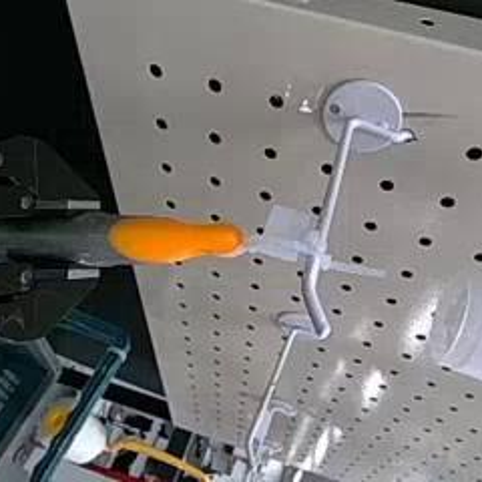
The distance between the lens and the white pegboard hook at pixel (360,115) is 0.181 m.
